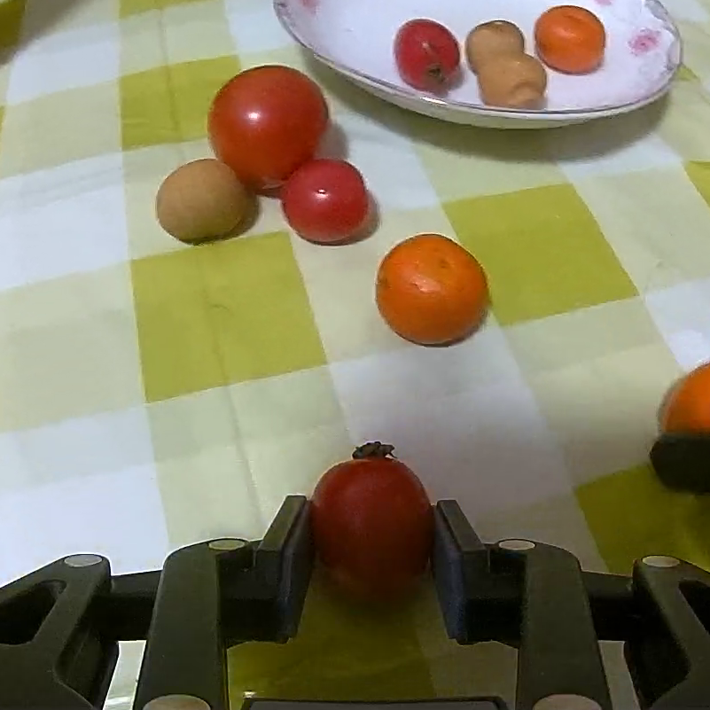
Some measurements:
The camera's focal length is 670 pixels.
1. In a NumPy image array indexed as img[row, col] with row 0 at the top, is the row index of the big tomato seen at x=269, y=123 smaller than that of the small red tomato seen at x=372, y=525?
yes
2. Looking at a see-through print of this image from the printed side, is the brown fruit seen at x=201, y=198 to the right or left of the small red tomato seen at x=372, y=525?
left
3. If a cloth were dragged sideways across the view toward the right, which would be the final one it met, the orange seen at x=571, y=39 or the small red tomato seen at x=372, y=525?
the orange
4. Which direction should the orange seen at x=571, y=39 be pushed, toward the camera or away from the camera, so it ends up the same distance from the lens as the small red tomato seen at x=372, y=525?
toward the camera
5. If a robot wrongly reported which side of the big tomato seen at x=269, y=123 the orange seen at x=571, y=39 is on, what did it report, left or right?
left
